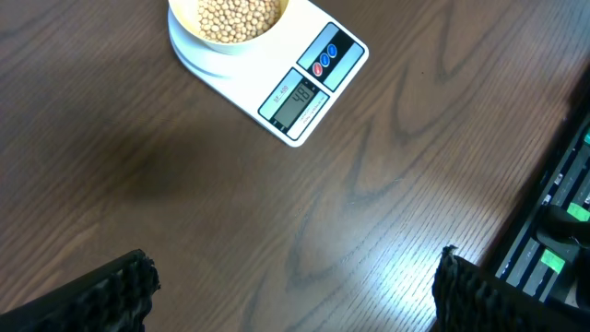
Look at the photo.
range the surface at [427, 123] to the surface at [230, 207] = 25.7 cm
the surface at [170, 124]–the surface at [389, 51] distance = 28.4 cm
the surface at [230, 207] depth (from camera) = 34.1 cm
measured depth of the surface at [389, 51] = 37.6 cm
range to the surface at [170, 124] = 35.1 cm
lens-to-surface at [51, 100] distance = 34.9 cm
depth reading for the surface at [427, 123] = 36.5 cm
